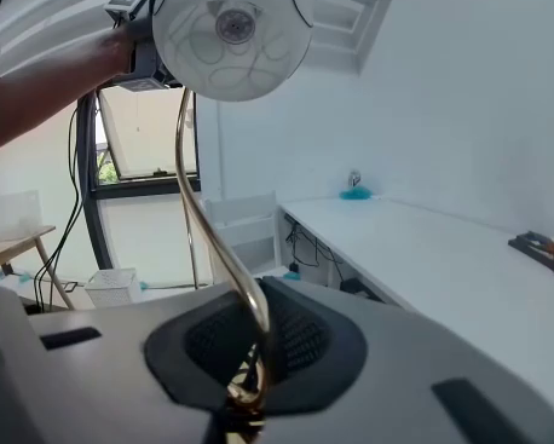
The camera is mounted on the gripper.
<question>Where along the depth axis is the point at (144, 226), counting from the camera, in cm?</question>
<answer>112.7 cm.</answer>
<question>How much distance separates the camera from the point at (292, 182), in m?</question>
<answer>1.036 m.</answer>
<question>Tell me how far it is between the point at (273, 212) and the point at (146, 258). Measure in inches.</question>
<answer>41.6 in.</answer>
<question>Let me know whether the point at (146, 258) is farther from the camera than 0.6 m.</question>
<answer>Yes.</answer>
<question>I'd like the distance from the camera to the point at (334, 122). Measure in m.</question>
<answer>0.984 m.</answer>
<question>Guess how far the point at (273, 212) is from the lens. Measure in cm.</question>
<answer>96.0 cm.</answer>
